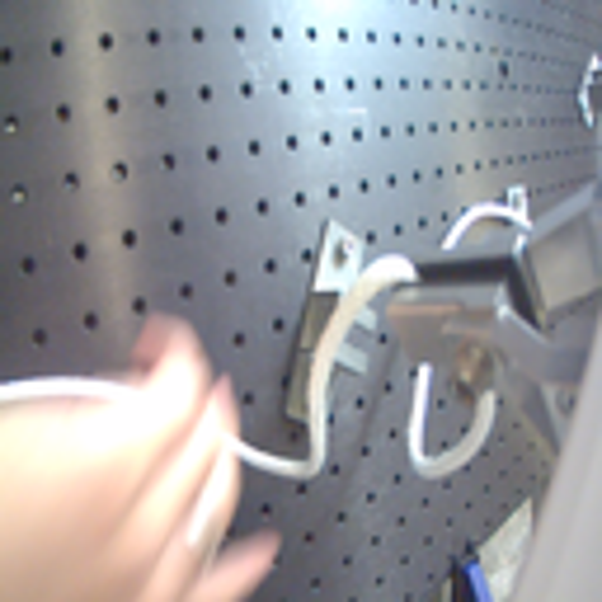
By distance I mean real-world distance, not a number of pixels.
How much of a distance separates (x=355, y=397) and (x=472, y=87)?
0.705 ft

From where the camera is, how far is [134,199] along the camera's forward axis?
0.224m

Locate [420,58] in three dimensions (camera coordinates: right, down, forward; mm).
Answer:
(83, -134, 335)

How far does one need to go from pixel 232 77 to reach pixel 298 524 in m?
0.193

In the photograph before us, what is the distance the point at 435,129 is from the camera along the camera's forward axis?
13.66 inches

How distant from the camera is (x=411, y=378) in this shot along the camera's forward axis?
33.1cm

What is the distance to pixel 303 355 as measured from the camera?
27.3 centimetres

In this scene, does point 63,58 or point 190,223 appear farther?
point 190,223

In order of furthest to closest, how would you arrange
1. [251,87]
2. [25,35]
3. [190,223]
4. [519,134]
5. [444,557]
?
[519,134] > [444,557] > [251,87] > [190,223] > [25,35]

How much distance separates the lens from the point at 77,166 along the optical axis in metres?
0.208

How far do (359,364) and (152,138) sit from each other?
140 mm

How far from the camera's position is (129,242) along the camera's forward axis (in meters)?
0.238

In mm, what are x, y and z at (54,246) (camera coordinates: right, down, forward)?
(-113, -20, 203)

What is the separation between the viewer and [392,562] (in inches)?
12.72

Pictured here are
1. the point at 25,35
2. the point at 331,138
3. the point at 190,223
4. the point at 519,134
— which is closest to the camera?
the point at 25,35

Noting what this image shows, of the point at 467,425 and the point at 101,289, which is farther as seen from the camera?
the point at 467,425

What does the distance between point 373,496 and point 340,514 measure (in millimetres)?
26

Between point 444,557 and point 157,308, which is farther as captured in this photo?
point 444,557

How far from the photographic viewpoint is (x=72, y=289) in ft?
0.682

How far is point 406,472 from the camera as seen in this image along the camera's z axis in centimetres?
32.8

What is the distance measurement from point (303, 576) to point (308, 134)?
0.197 m

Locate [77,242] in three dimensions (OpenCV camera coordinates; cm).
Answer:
(-10.4, -2.1, 20.9)

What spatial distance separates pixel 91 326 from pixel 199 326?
0.055 meters
